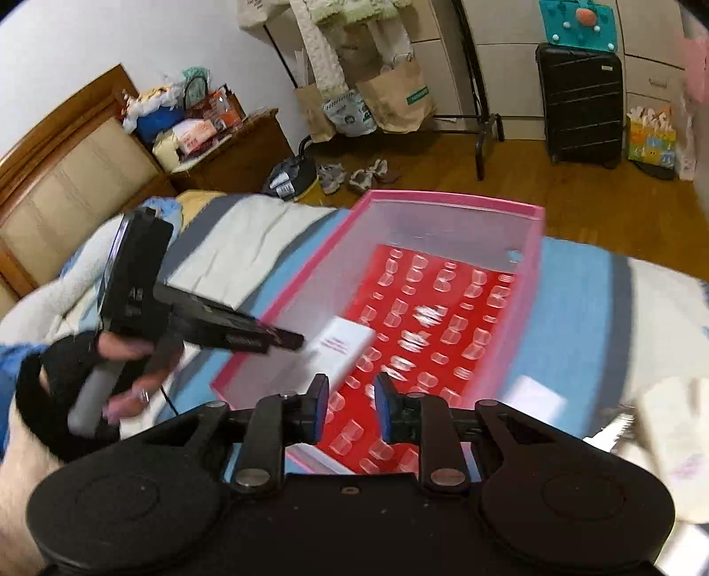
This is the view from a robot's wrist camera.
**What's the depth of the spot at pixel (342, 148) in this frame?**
Close to 174.6 centimeters.

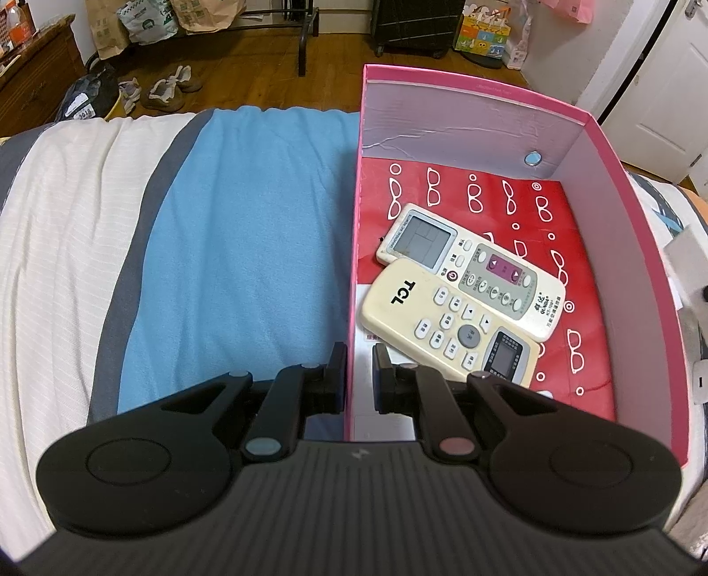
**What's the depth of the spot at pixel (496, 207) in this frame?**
Close to 26.0 centimeters.

